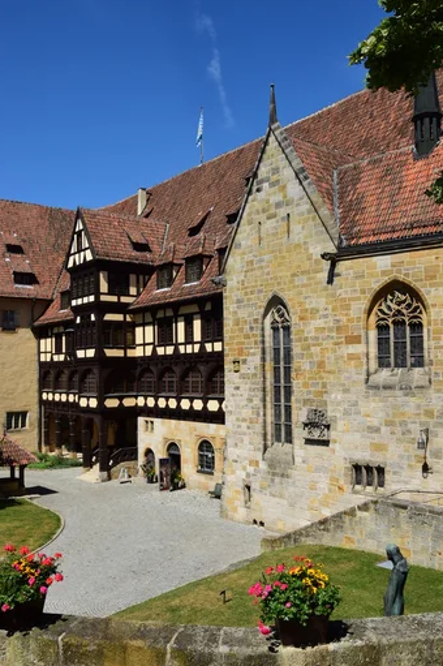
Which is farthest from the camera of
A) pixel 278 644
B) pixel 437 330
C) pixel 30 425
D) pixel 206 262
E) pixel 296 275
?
pixel 30 425

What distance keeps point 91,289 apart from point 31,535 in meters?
13.7

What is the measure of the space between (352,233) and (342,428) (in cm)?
559

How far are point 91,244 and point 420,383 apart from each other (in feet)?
62.1

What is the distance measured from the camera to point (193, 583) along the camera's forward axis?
14.6m

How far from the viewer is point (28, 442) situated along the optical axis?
1498 inches

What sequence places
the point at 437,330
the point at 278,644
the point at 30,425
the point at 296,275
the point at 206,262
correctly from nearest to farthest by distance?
the point at 278,644 < the point at 437,330 < the point at 296,275 < the point at 206,262 < the point at 30,425

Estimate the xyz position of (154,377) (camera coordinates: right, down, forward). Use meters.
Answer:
(-3.25, 2.15, 29.85)

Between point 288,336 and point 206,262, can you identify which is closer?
point 288,336

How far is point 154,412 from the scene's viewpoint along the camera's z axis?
29.8 m

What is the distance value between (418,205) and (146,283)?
57.3 ft

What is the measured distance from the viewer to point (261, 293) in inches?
811

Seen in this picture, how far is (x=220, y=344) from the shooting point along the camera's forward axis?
83.9 ft

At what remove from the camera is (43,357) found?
126 feet

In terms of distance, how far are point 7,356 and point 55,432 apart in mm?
5542

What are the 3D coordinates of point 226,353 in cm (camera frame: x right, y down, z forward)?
(16, 75, 2202)

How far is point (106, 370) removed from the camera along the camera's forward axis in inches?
1204

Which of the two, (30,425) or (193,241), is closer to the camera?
(193,241)

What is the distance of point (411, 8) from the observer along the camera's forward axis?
25.4 feet

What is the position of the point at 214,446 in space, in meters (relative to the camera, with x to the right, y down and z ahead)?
(-0.30, 4.79, 26.00)

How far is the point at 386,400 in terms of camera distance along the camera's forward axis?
1653 centimetres

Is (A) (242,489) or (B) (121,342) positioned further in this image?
(B) (121,342)

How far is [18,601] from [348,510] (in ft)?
36.9
